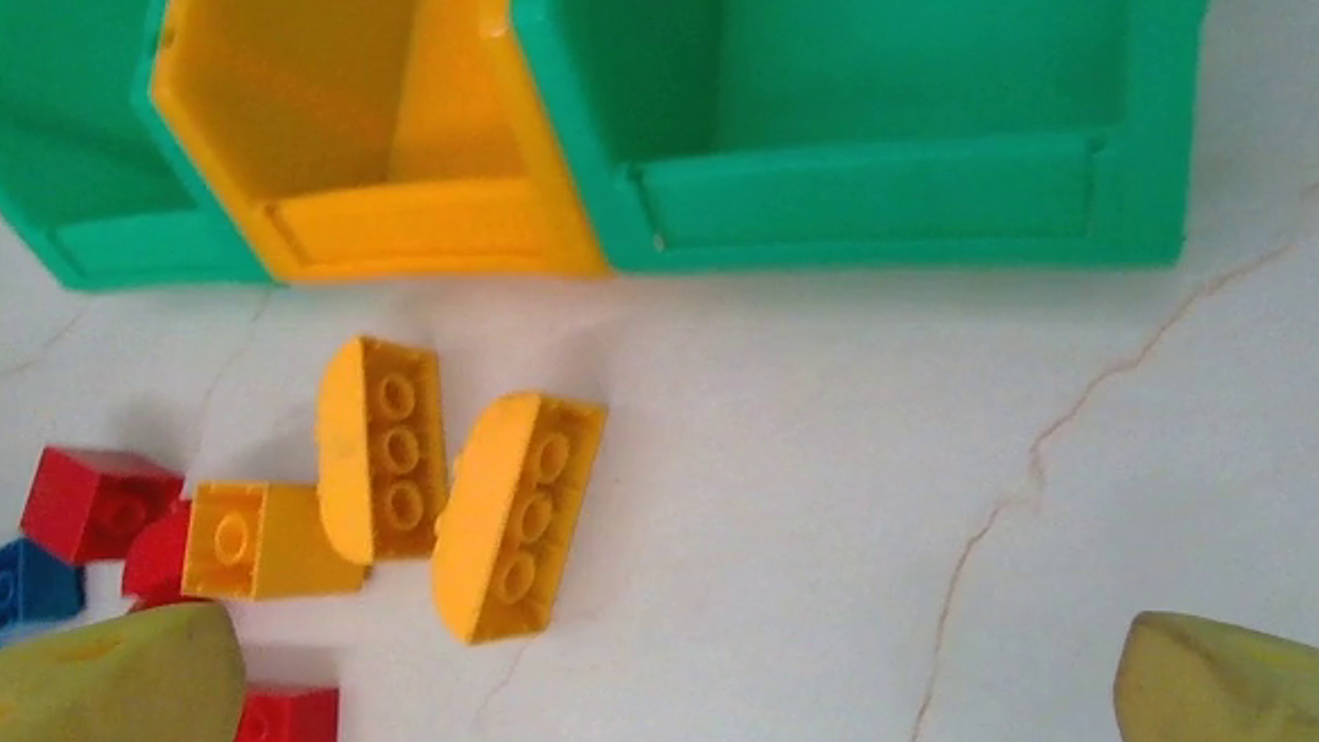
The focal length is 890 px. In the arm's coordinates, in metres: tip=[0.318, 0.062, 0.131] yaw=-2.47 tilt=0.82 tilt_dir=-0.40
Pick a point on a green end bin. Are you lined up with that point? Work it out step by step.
Green end bin: at (849, 28)
Where the gripper would land, going straight down: (924, 598)
Error right in the picture ~ -0.009 m
Error up in the picture ~ 0.140 m
Picture right, in the arm's axes = (cos(yaw), sin(yaw)) = (cos(-2.47), sin(-2.47)) = (-0.783, -0.622)
Picture up, in the arm's axes = (-sin(yaw), cos(yaw)) = (0.622, -0.783)
Move = error right * picture right + error up * picture up = -0.009 * (-0.783, -0.622) + 0.140 * (0.622, -0.783) = (0.094, -0.104) m
Target = tip + move = (0.318, 0.062) + (0.094, -0.104) = (0.412, -0.042) m
Distance to move = sqrt(0.094**2 + (-0.104)**2) = 0.140 m
Lined up (within 0.02 m)? 0.140 >= 0.02, so no
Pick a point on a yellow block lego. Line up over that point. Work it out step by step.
Yellow block lego: at (507, 521)
Where the gripper would land, going straight down: (924, 598)
Error right in the picture ~ -0.093 m
Error up in the picture ~ 0.016 m
Picture right, in the arm's axes = (cos(yaw), sin(yaw)) = (cos(-2.47), sin(-2.47)) = (-0.783, -0.622)
Picture up, in the arm's axes = (-sin(yaw), cos(yaw)) = (0.622, -0.783)
Move = error right * picture right + error up * picture up = -0.093 * (-0.783, -0.622) + 0.016 * (0.622, -0.783) = (0.083, 0.045) m
Target = tip + move = (0.318, 0.062) + (0.083, 0.045) = (0.401, 0.107) m
Distance to move = sqrt(0.083**2 + 0.045**2) = 0.094 m
Lined up already (within 0.02 m)? 0.094 >= 0.02, so no
